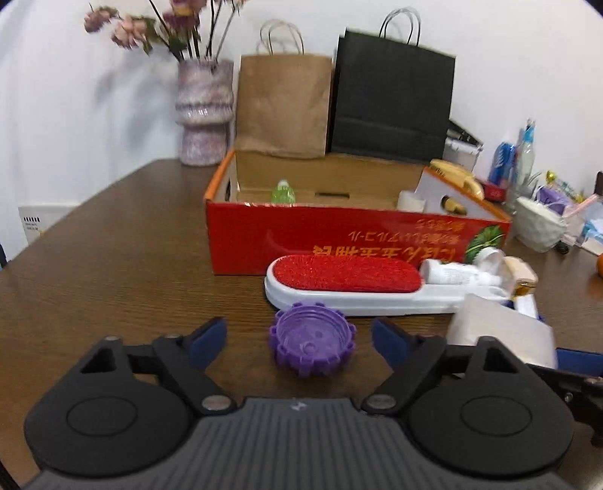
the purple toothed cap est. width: 2.0 inches
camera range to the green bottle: 13.9 inches
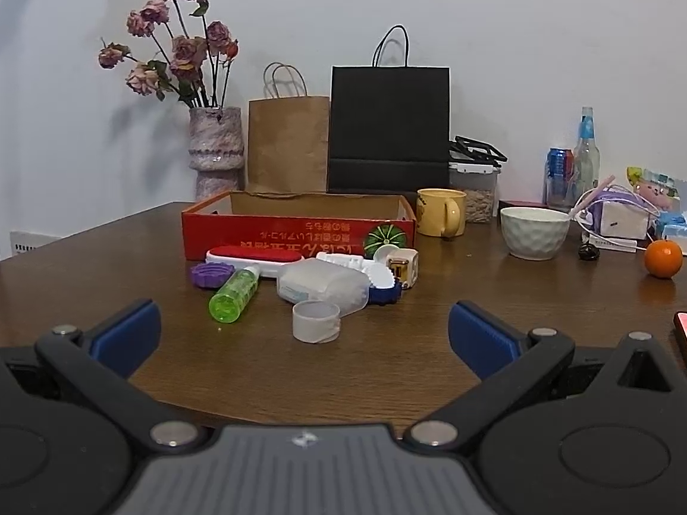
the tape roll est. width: 1.7 inches
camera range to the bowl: 23.5 inches
